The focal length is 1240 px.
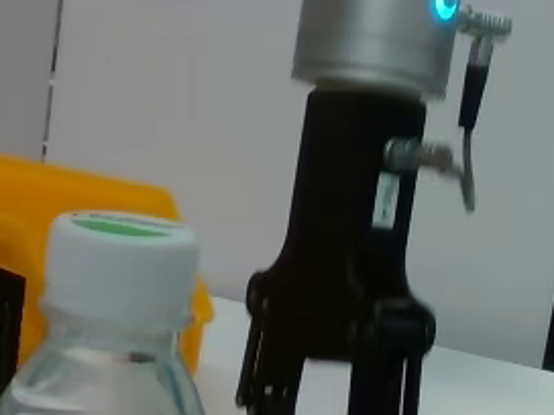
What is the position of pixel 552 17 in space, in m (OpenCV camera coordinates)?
(0.192, -0.133, 0.861)

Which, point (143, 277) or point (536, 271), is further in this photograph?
point (536, 271)

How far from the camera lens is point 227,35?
91.0 centimetres

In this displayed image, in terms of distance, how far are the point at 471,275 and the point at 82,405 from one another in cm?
67.4

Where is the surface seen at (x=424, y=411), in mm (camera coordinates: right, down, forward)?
(86, 120, 719)

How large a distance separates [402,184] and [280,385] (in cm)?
9.1

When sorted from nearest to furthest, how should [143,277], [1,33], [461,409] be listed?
[143,277] → [461,409] → [1,33]

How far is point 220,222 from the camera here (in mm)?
936

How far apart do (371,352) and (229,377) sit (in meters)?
0.296

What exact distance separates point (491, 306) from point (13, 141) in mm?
368

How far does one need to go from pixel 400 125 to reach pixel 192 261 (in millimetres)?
210

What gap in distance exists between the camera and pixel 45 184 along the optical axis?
2.188 ft

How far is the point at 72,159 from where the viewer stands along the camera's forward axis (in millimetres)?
949

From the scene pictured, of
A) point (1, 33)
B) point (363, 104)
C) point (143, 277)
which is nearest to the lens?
point (143, 277)

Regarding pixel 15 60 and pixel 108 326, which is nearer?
pixel 108 326

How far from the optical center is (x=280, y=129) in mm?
914

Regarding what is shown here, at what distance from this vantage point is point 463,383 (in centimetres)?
78.9

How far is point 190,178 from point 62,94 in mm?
115

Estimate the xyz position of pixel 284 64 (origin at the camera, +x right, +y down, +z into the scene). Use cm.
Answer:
(0.5, -10.5, 90.5)

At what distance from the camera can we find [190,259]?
258 millimetres

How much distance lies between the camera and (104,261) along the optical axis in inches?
9.85

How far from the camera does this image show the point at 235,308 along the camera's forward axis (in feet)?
2.946
